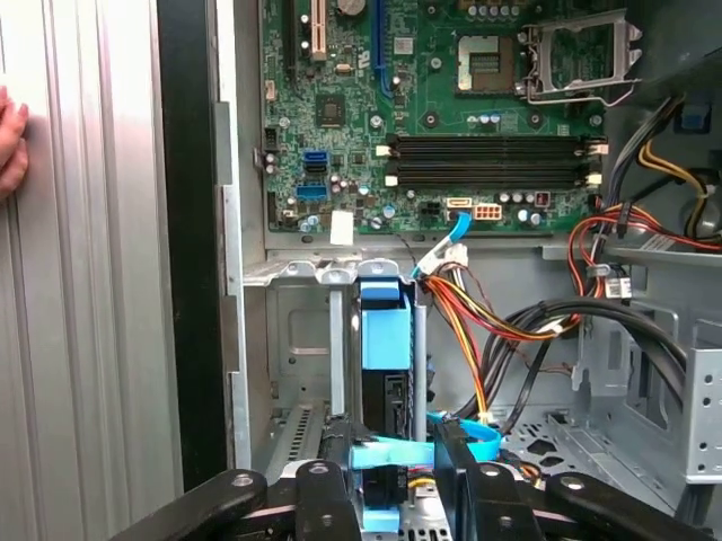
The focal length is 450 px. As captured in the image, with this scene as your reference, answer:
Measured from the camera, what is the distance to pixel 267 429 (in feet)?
1.01

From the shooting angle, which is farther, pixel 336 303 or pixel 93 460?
pixel 93 460

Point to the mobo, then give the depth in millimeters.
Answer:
(451, 113), 320 millimeters

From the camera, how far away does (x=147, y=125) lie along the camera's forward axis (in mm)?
340

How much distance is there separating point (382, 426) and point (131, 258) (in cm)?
25.4

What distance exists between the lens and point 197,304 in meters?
0.18

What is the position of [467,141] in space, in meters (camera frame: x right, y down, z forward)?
(0.077, -0.097, 0.319)

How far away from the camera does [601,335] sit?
11.56 inches

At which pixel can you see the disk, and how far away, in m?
[384, 331], 0.195 m

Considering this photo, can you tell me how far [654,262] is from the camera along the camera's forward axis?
0.27m

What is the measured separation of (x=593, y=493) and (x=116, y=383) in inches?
14.31

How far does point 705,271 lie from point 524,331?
10.0cm

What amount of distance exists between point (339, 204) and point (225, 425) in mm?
189

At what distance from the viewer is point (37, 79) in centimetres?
33.7

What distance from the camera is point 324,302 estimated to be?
1.148 feet

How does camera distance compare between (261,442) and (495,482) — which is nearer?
(495,482)

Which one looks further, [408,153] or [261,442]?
[408,153]

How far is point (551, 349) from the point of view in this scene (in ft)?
1.15

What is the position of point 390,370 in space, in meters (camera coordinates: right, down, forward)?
(0.013, 0.042, 0.200)
